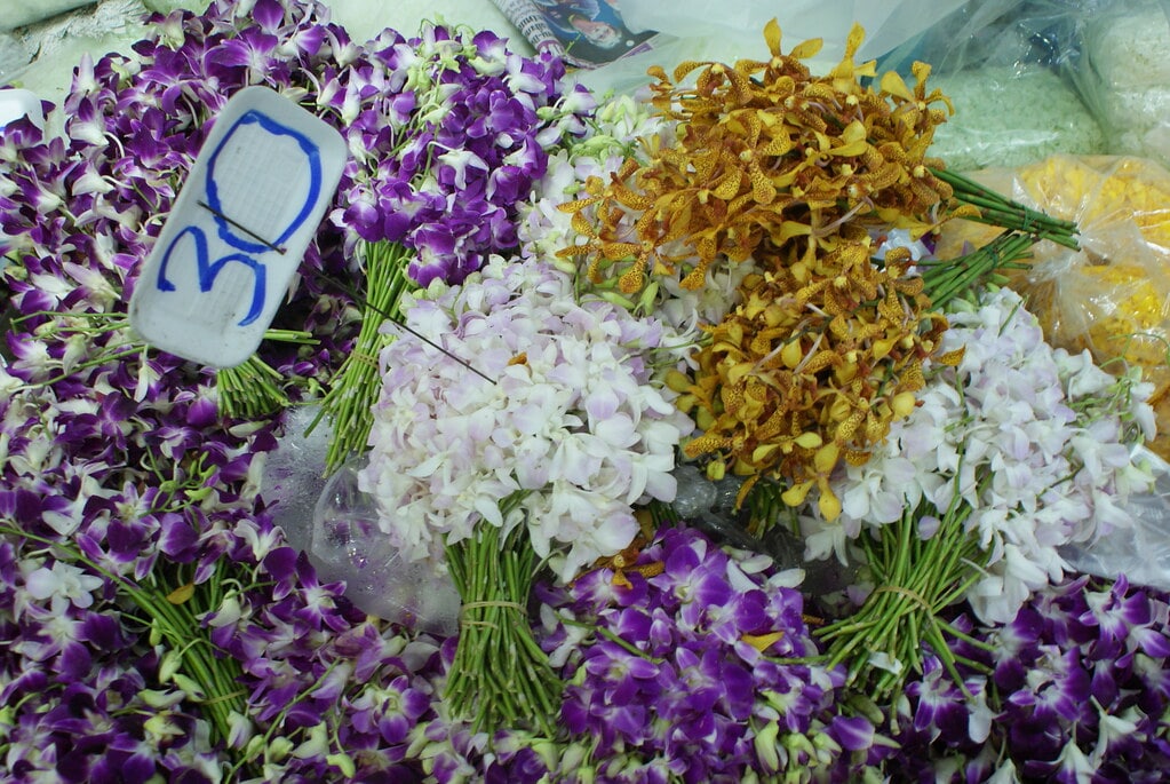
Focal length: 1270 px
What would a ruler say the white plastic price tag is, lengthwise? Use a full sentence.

The overall length of the white plastic price tag works out to 0.190 meters.

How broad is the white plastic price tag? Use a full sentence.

The physical width of the white plastic price tag comes out to 0.094 meters.

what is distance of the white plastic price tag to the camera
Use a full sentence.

Seen from the camera, the white plastic price tag lies at a depth of 0.879 meters.

